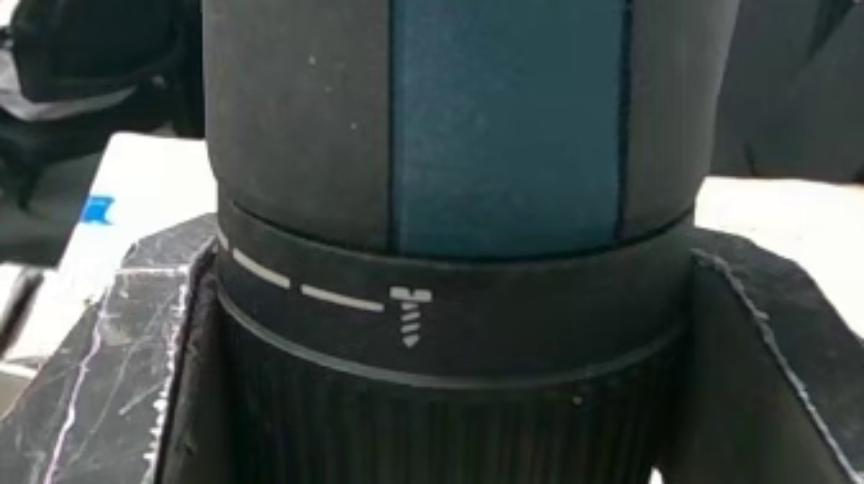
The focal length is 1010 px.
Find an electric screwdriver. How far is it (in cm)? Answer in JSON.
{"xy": [465, 6], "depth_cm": 6.5}
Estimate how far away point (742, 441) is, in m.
0.072
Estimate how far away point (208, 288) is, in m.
0.081
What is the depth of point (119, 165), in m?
0.704
